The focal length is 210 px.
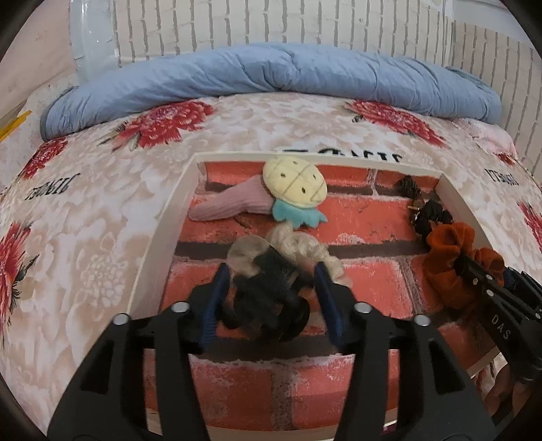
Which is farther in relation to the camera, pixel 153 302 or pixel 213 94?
pixel 213 94

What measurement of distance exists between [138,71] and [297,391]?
800mm

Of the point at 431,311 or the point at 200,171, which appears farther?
the point at 200,171

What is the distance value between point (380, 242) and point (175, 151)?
299 millimetres

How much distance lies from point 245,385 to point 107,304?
0.13m

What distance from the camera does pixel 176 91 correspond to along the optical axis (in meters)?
0.46

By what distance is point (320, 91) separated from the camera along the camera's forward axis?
19.52 inches

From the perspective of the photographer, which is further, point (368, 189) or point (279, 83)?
point (279, 83)

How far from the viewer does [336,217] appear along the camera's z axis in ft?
0.64

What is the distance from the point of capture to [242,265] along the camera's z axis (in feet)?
0.47

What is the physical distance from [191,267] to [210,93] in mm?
510

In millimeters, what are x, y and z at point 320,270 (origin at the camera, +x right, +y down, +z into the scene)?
(27, 29, 107)

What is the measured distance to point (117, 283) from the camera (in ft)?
0.45

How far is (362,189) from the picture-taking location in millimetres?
228

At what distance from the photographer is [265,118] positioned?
0.37 m

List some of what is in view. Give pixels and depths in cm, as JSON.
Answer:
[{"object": "cream scrunchie", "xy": [305, 247], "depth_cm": 14.0}, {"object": "rolled blue quilt", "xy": [271, 78], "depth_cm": 47.5}, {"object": "white-rimmed tray", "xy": [169, 217], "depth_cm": 15.9}, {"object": "yellow pineapple plush clip", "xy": [294, 183], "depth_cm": 17.3}]

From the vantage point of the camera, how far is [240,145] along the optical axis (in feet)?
0.96

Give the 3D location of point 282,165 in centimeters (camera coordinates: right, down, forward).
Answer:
(1.0, -4.4, 17.9)
